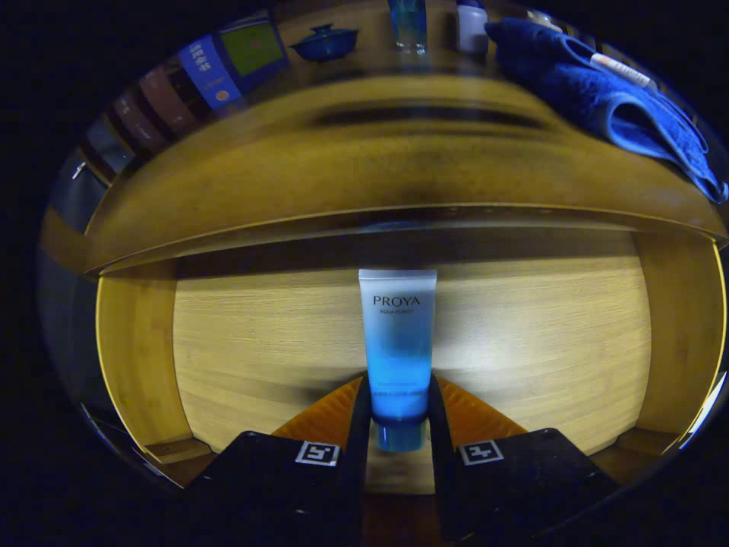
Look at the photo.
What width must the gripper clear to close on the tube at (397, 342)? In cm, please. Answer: 3.0cm
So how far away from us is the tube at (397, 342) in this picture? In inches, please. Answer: 4.3in
